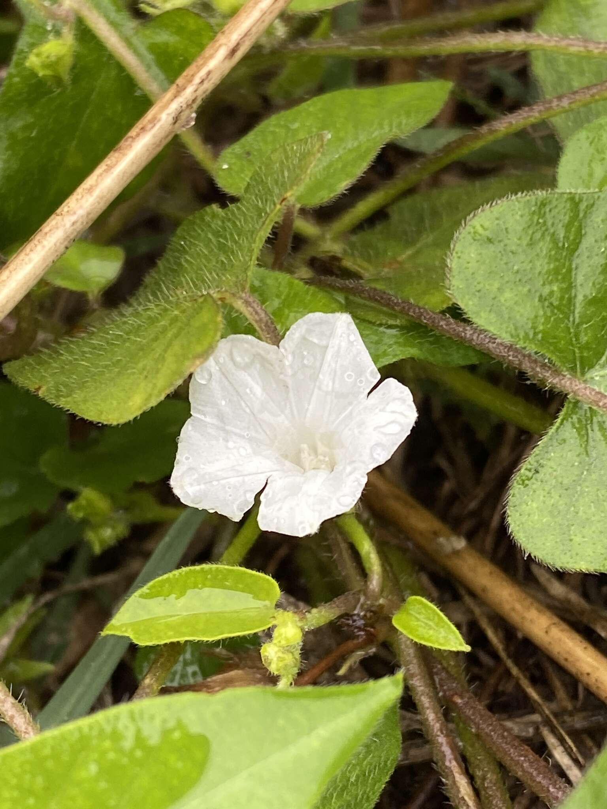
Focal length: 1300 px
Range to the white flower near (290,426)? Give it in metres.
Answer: 0.118 m
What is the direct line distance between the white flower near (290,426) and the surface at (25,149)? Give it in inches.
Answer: 1.6 in
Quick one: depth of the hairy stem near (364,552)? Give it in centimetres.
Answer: 11.5 cm
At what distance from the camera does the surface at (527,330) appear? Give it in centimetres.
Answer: 11.5 cm
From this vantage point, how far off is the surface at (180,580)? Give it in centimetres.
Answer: 10.3 cm
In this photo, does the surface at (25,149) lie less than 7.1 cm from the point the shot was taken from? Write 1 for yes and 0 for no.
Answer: 0
